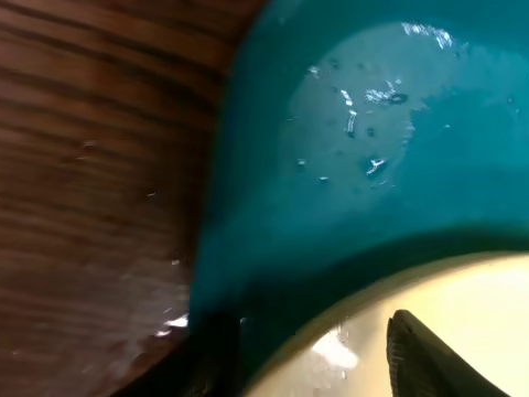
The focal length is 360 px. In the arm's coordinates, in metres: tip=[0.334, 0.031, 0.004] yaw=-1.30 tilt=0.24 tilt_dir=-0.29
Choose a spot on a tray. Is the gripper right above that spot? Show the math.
Tray: pixel (456, 132)
Spot straight below the gripper: (307, 304)
Error right in the picture ~ 0.041 m
Error up in the picture ~ 0.050 m
Picture right, in the arm's axes = (cos(yaw), sin(yaw)) = (cos(-1.30), sin(-1.30)) = (0.267, -0.964)
Picture up, in the arm's axes = (-sin(yaw), cos(yaw)) = (0.964, 0.267)
Move = error right * picture right + error up * picture up = 0.041 * (0.267, -0.964) + 0.050 * (0.964, 0.267) = (0.059, -0.026) m
Goal = tip + move = (0.334, 0.031) + (0.059, -0.026) = (0.393, 0.005) m
Distance to move = sqrt(0.059**2 + (-0.026)**2) = 0.064 m
Lined up (within 0.02 m)? 0.064 >= 0.02, so no
